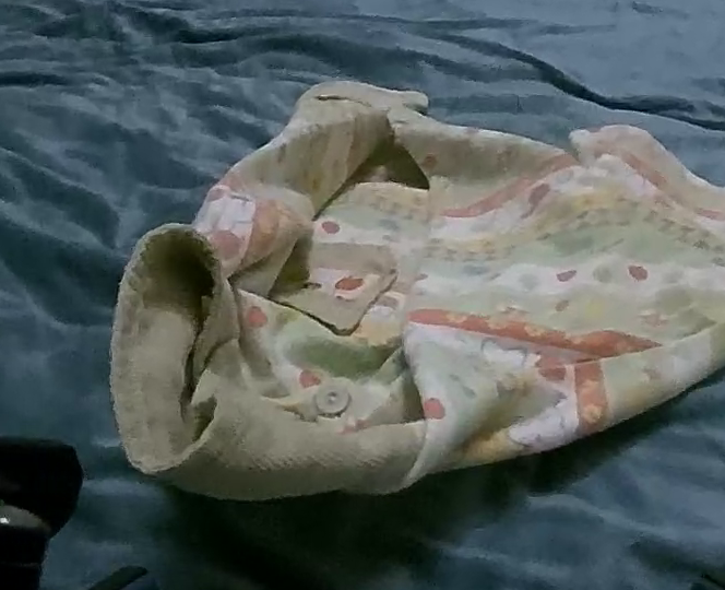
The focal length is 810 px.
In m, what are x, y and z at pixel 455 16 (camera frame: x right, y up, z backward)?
(0.087, 0.272, -0.755)

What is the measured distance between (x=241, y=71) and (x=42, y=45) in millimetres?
253

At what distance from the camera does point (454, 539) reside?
0.813 feet

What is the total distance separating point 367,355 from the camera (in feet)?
1.043

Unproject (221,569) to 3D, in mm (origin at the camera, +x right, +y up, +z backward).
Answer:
(-45, -85, -242)

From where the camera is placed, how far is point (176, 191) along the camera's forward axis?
46.6cm

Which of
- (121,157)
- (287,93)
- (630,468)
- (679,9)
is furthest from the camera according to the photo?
(679,9)

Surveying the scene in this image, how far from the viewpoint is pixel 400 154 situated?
19.11 inches

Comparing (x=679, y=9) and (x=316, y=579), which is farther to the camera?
(x=679, y=9)

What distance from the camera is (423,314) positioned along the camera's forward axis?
307 mm

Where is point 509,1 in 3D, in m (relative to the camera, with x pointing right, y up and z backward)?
(0.148, 0.310, -0.804)

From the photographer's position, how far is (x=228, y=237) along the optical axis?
317 mm

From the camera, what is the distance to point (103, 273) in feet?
1.243

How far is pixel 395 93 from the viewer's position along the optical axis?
0.569 meters

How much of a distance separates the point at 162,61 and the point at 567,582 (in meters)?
0.598

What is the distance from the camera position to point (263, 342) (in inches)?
12.25

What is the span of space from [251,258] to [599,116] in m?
0.344

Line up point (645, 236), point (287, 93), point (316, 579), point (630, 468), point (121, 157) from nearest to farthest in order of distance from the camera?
1. point (316, 579)
2. point (630, 468)
3. point (645, 236)
4. point (121, 157)
5. point (287, 93)

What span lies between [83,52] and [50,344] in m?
0.467

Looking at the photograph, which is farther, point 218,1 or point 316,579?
point 218,1

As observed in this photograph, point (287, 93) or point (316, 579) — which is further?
point (287, 93)

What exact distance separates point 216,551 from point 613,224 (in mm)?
222

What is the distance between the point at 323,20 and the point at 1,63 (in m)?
0.310
